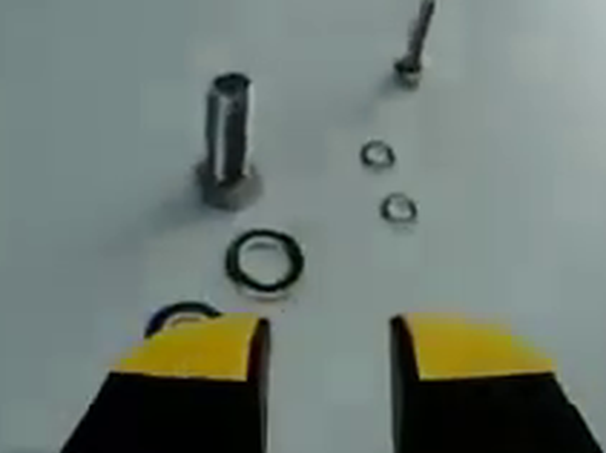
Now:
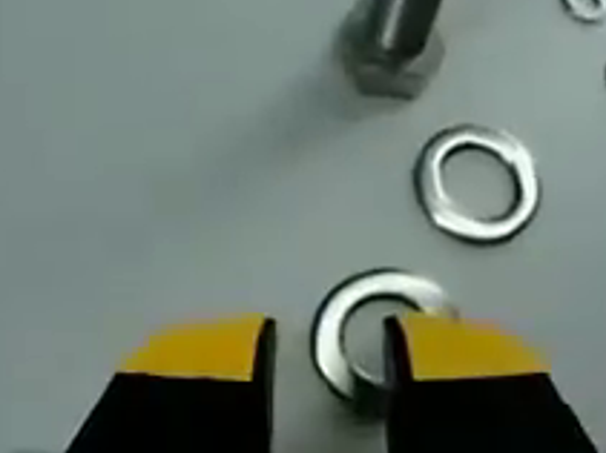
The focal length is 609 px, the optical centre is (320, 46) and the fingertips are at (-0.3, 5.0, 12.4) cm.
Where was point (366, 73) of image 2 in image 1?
[207, 192]
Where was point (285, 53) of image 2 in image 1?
[165, 177]
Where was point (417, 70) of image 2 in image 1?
[241, 192]
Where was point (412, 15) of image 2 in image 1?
[228, 160]
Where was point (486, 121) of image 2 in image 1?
[282, 229]
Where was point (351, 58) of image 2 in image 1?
[201, 181]
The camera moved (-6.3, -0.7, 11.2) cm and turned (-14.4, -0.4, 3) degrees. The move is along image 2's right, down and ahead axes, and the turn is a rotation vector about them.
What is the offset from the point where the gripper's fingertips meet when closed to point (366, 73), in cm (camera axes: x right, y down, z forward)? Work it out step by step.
In image 1: (207, 192)
Lens distortion: small
With the camera's turn undone = (207, 192) rotated by (14.4, 0.4, -3) degrees = (218, 42)
Parallax in x = 218 - 366 = -148 px
Pixels from centre = 218 - 320 = -102 px
Depth = (focal length * move right - pixels from centre * move ahead) / parallax = (609 * (-6.3) - (-102) * 11.2) / (-148) = (-3836.7 - (-1142.4)) / (-148) = -2694.3 / (-148) = 18.2 cm
Right of the camera = (x - centre x) * depth / focal length = (366 - 320) * 18.2 / 609 = 1.4 cm
Down from the camera = (y - centre y) * depth / focal length = (73 - 46) * 18.2 / 609 = 0.8 cm
Offset = (right, down, depth) - fingertips = (1.4, 0.8, 18.2) - (-0.3, 5.0, 12.4) = (1.7, -4.2, 5.8) cm
Would the fingertips close on that exact spot? no
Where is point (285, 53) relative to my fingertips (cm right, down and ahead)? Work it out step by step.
In image 1: (165, 177)
Lens distortion: too large to triangulate
Estimated depth ≈ 18.4 cm
Right of the camera = (x - centre x) * depth / focal length = (285 - 320) * 18.4 / 609 = -1.1 cm
Down from the camera = (y - centre y) * depth / focal length = (53 - 46) * 18.4 / 609 = 0.2 cm
Offset = (right, down, depth) - fingertips = (-1.1, 0.2, 18.4) - (-0.3, 5.0, 12.4) = (-0.8, -4.8, 6.0) cm
Would the fingertips close on that exact spot? no
